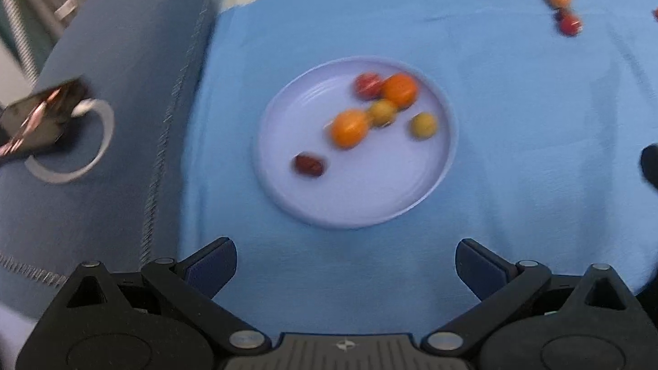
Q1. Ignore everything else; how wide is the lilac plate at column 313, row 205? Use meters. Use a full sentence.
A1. The width of the lilac plate at column 313, row 205 is 0.201 meters.

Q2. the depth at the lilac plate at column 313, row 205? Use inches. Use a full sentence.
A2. Looking through the camera, the lilac plate at column 313, row 205 is about 12.4 inches away.

